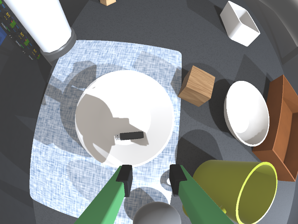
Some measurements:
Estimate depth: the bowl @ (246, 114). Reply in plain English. The distance between the lens and the bowl @ (246, 114) is 23.8 centimeters.
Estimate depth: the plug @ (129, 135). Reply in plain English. The distance between the lens and the plug @ (129, 135) is 19.5 centimeters.
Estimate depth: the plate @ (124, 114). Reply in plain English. The distance between the lens and the plate @ (124, 114) is 21.1 centimeters.
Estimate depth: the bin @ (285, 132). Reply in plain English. The distance between the lens and the bin @ (285, 132) is 24.4 centimeters.
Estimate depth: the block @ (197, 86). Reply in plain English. The distance between the lens and the block @ (197, 86) is 19.4 centimeters.
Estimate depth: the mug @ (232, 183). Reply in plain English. The distance between the lens and the mug @ (232, 183) is 10.9 centimeters.
